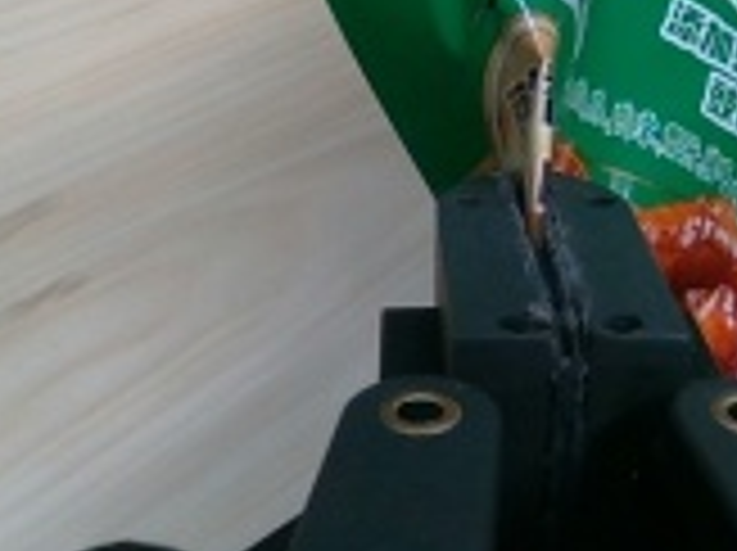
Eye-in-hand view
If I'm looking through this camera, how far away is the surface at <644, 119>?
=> approx. 0.144m
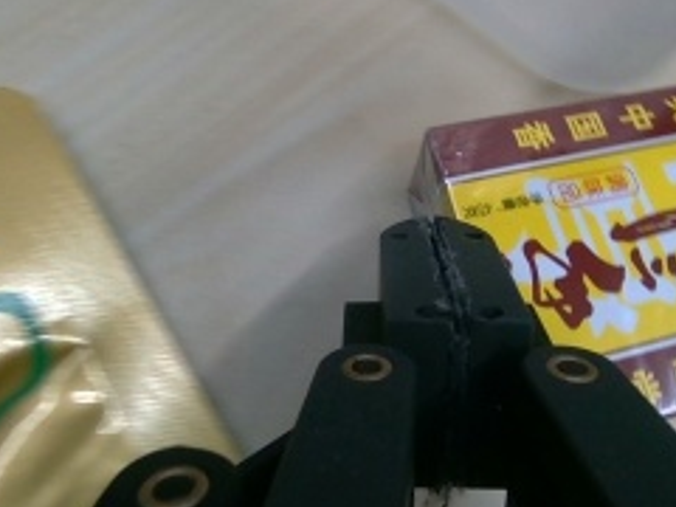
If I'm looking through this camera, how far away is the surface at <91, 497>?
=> approx. 0.106m
